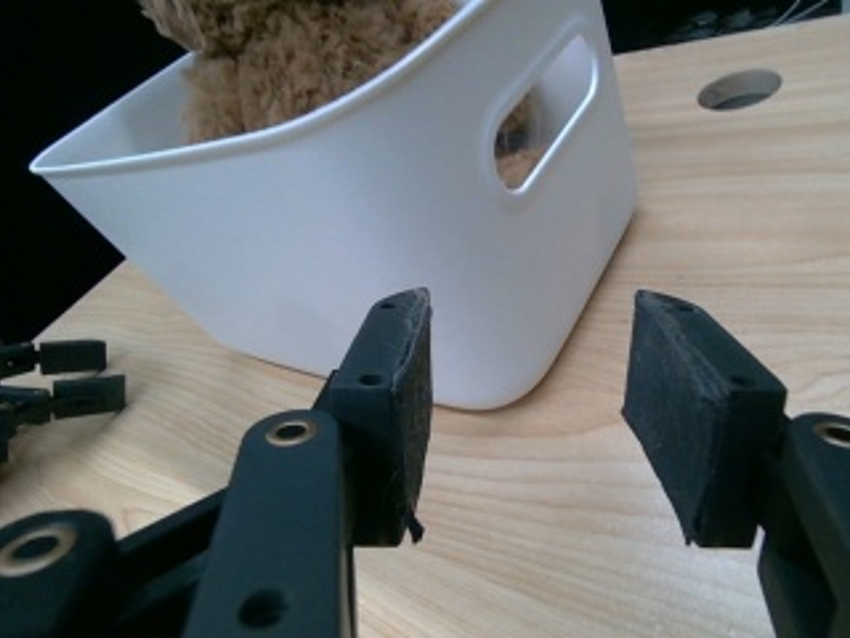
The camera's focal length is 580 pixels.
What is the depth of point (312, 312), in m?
0.246
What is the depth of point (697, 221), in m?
0.295
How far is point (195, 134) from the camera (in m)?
0.297
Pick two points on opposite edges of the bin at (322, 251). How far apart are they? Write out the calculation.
True span: about 25.3 cm
Edge pixels: (142, 270), (632, 174)
Span in pixels = sqrt((632 - 142)^2 + (270 - 174)^2) = 499 px
